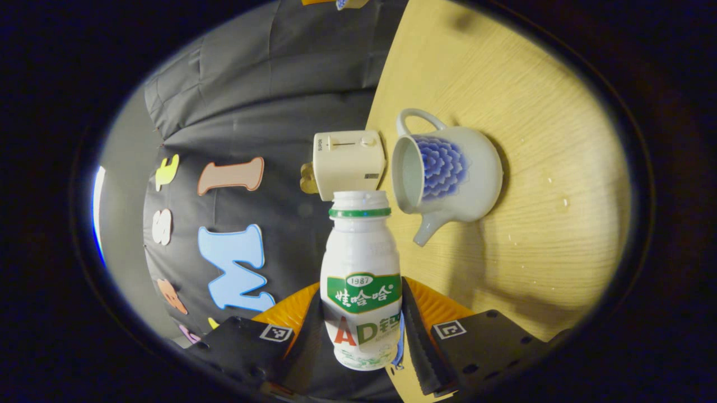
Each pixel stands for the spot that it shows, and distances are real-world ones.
point [273, 291]–point [303, 226] distance:
10.9 in
point [273, 291] distance to camera:
18.5 in
depth to point [209, 187]:
20.2 in
depth at point [293, 108]:
22.0 in
